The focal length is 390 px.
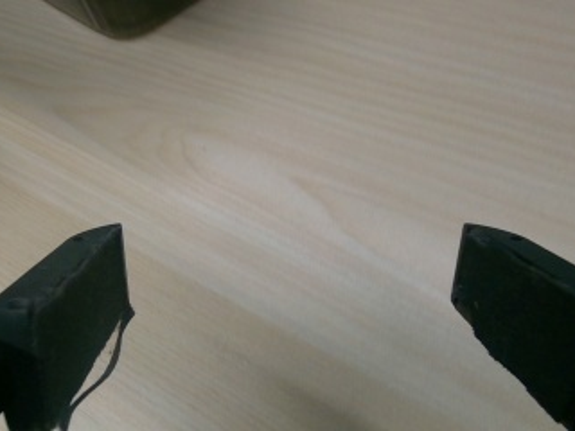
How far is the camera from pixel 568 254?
0.576 feet

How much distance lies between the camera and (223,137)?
0.21 metres

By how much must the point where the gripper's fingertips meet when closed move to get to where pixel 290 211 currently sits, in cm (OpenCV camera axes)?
(0.1, -0.9, 7.6)

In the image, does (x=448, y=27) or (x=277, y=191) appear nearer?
(x=277, y=191)

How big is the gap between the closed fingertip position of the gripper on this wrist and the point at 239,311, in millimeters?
65

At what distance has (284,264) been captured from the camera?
0.575 feet

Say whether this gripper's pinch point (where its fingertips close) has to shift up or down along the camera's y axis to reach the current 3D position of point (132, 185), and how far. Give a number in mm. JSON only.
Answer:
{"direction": "up", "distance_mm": 22}

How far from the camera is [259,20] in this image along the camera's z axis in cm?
26.8

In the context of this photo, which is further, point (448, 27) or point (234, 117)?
point (448, 27)

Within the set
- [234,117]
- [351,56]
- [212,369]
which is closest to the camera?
[212,369]

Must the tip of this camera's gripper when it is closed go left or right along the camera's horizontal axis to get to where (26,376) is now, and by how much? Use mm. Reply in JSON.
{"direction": "left", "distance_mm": 41}

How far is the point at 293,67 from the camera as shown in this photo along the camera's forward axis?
242 mm

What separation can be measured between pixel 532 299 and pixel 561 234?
128 mm

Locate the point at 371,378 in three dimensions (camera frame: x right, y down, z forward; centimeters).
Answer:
(3.1, 6.2, 15.1)

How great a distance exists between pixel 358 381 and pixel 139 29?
0.26m

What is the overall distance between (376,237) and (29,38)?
282 millimetres

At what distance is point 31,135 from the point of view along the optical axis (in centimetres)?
22.0

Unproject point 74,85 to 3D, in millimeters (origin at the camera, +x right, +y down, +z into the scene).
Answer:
(-138, -84, 241)

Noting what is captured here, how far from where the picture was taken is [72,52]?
0.26m

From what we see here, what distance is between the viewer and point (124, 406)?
146 millimetres

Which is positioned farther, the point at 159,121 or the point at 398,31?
the point at 398,31

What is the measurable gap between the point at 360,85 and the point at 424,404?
0.555 feet

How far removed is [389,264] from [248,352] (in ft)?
0.23

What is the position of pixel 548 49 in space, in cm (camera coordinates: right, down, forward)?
(15.4, -9.9, 24.3)

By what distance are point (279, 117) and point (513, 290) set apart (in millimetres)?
164

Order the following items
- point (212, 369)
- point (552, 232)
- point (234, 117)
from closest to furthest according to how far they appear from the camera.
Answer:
point (212, 369) → point (552, 232) → point (234, 117)

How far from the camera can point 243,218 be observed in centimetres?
18.8
